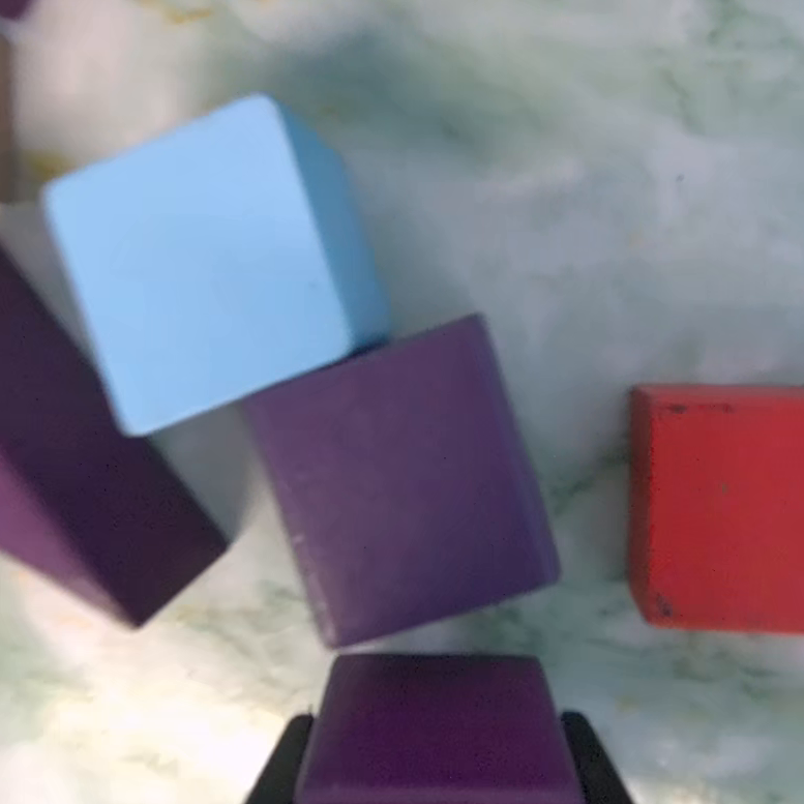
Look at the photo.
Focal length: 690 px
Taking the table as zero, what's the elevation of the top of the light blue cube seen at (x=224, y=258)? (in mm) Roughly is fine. Its top is 30 mm up.
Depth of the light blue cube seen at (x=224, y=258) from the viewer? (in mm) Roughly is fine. Approximately 81 mm.
